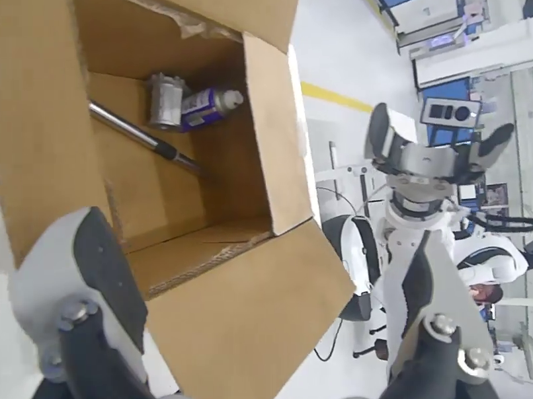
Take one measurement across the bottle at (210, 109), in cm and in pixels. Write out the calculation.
Physical size ~ 4.2 cm
Opposite edges: (203, 90), (215, 121)
Apparent size = sqrt((215 - 203)**2 + (121 - 90)**2) = 33 px
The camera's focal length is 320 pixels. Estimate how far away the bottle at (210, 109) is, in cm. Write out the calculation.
Distance from the camera = focal length * physical size / apparent size = 320 * 4.2 / 33 = 40.7 cm
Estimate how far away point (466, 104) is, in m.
0.37
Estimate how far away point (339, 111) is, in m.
2.86
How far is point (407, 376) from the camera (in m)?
0.07
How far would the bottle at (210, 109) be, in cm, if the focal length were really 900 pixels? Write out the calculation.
Distance from the camera = focal length * physical size / apparent size = 900 * 4.2 / 33 = 114.5 cm
